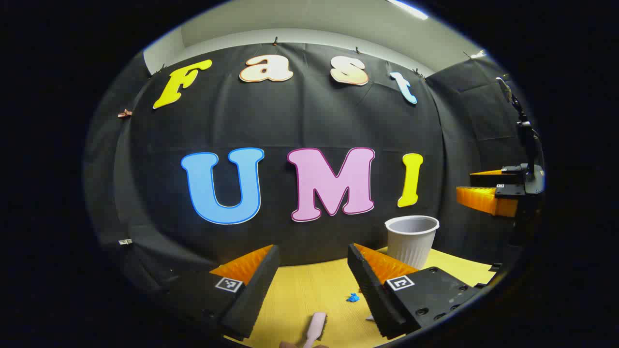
The depth of the spot at pixel (x=384, y=237) is 638mm.
The estimated distance from the white ribbed garbage bin located at (x=412, y=239) to the spot at pixel (x=310, y=182) is 421mm.
The distance from the camera to the spot at pixel (x=289, y=127) is 502mm.
Measured from the camera, the white ribbed garbage bin located at (x=412, y=239) is 387mm away.
Seen from the camera, the spot at pixel (x=234, y=197) lies at a depth of 470mm.
